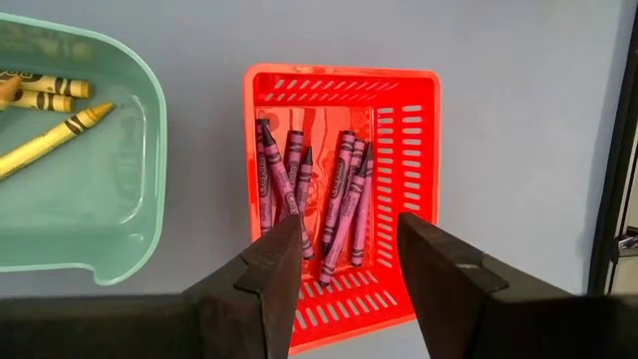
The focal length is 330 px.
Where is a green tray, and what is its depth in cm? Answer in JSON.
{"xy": [83, 199], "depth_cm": 17.8}
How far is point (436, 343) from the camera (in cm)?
8.0
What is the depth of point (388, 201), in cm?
23.3
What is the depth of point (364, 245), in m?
0.250
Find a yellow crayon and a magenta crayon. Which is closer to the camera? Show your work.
Yellow crayon: pixel (27, 154), depth ~ 16.1 cm
Magenta crayon: pixel (346, 145), depth ~ 22.5 cm
Depths: 16.1 < 22.5
Answer: yellow crayon
